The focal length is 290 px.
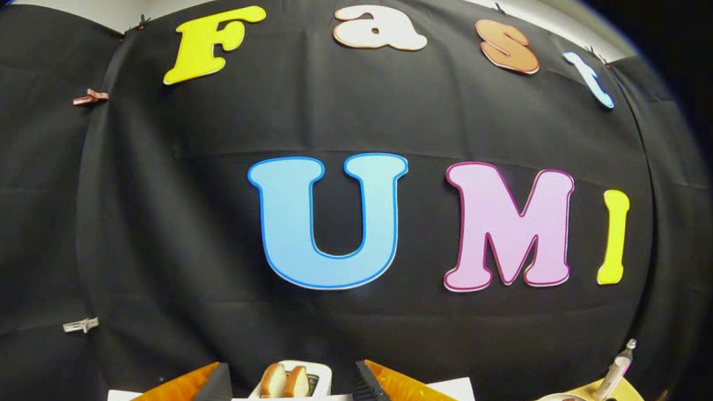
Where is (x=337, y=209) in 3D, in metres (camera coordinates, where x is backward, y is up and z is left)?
(-0.569, -0.021, 0.038)

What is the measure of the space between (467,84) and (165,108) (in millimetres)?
746

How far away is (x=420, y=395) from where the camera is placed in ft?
0.32

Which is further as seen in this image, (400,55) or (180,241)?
(400,55)

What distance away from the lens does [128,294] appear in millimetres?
483

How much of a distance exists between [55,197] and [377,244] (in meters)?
0.79

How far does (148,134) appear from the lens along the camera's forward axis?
550 mm

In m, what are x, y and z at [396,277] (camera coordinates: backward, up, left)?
(-0.556, -0.174, -0.087)

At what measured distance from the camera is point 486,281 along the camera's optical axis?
0.56 metres

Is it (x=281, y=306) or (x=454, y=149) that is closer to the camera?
(x=281, y=306)

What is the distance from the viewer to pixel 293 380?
0.34 meters

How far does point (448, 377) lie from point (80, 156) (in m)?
1.16

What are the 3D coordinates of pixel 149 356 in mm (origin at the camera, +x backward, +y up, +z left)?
(-465, -445, 516)

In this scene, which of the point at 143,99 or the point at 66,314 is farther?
the point at 143,99

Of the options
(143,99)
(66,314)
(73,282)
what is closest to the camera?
(66,314)

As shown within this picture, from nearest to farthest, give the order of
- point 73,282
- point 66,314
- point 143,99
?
point 66,314 → point 73,282 → point 143,99

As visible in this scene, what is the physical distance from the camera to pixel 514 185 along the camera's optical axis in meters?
0.58

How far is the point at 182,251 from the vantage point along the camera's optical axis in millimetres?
526

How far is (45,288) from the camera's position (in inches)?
12.21

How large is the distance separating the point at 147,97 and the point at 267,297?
26.63 inches

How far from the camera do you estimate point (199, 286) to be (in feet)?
1.71

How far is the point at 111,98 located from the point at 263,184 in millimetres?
591

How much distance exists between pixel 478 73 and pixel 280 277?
0.74 meters
